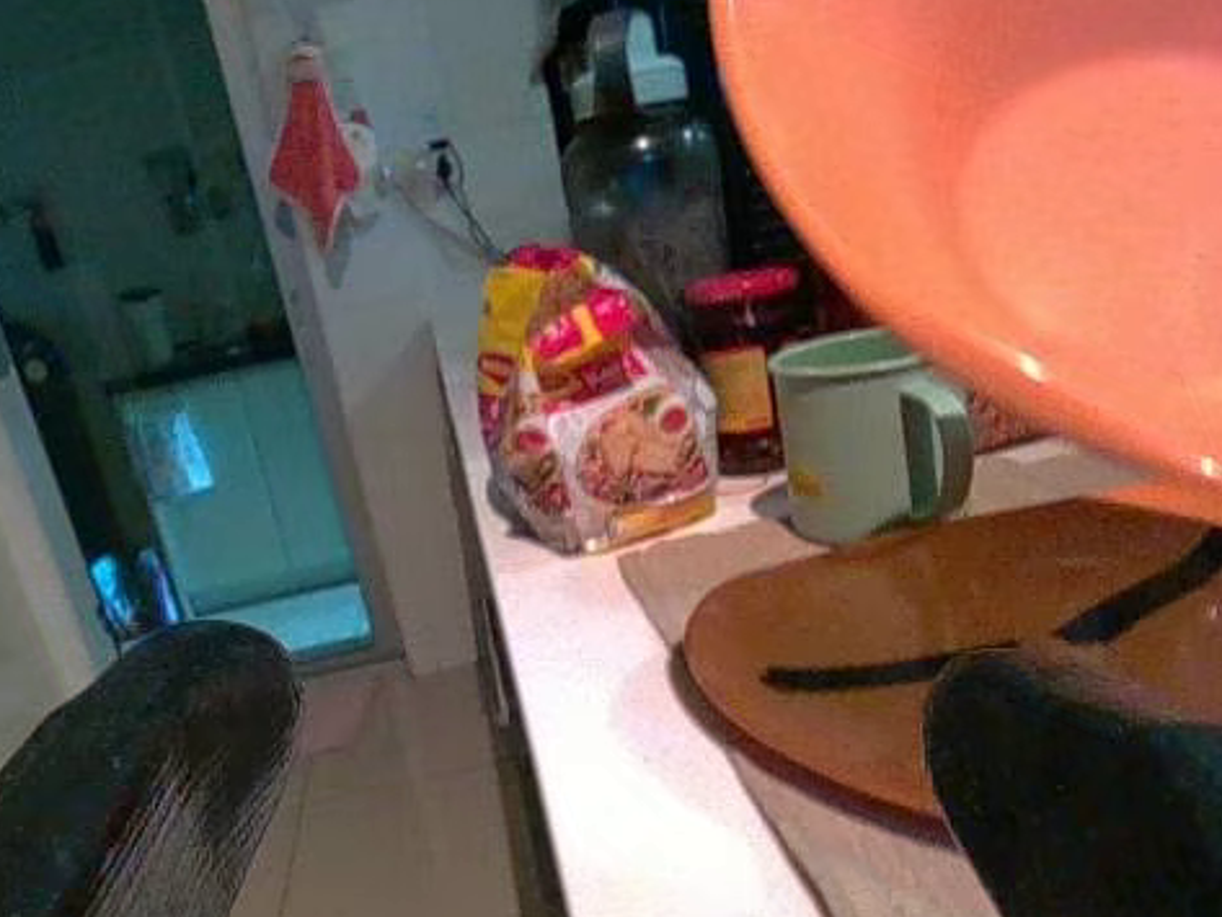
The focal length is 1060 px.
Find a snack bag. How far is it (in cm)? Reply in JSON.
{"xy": [598, 412], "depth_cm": 50.9}
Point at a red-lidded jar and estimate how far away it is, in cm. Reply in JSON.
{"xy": [745, 313], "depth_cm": 56.1}
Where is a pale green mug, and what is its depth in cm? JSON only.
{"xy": [877, 435], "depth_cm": 42.9}
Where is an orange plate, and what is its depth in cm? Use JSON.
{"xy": [1068, 171], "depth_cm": 20.5}
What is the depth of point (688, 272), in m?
0.609
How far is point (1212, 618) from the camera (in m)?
0.312
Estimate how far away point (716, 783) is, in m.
0.298
